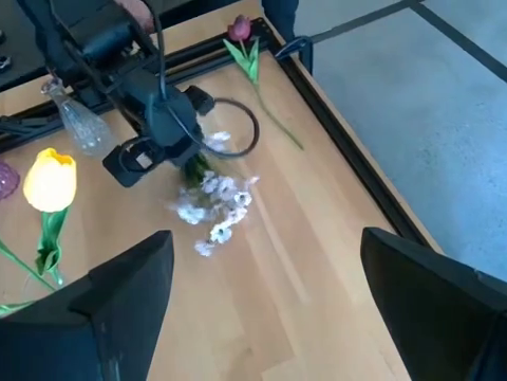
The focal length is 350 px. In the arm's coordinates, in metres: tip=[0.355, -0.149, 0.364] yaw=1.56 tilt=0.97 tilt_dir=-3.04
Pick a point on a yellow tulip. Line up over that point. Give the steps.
Yellow tulip: pixel (49, 188)
Where the gripper would land: (289, 376)
Error right in the image ≈ -0.149 m
Error up in the image ≈ 0.086 m
Image right, in the arm's axes = (cos(yaw), sin(yaw)) = (cos(1.56), sin(1.56)) = (0.011, 1.000)
Image up, in the arm's axes = (-sin(yaw), cos(yaw)) = (-1.000, 0.011)
Move = error right × image right + error up × image up = -0.149 × (0.011, 1.000) + 0.086 × (-1.000, 0.011) = (-0.088, -0.148) m
Goal = tip + move = (0.355, -0.149) + (-0.088, -0.148) = (0.267, -0.297) m
Distance to move = √((-0.088)² + (-0.148)²) = 0.172 m
Lined up to begin with (within 0.02 m)? 0.172 ≥ 0.02, so no
